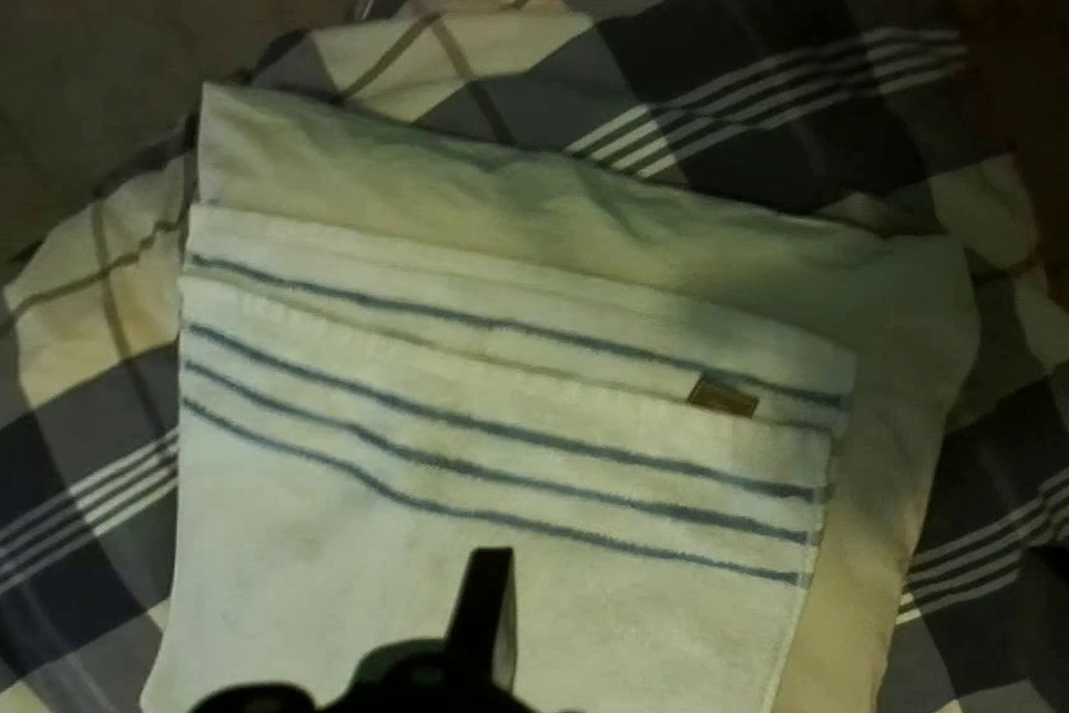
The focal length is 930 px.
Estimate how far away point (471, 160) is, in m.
0.50
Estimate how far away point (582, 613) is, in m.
0.49
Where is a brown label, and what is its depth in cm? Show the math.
Pixel: (717, 395)
Opposite edges: (694, 388), (753, 412)
Size in the image = √((753 - 694)² + (412 - 388)²) = 64 px
Actual size ≈ 3.1 cm
Depth = focal length × actual size / size in the image = 930 × 3.1 / 64 = 45.0 cm
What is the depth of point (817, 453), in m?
0.46
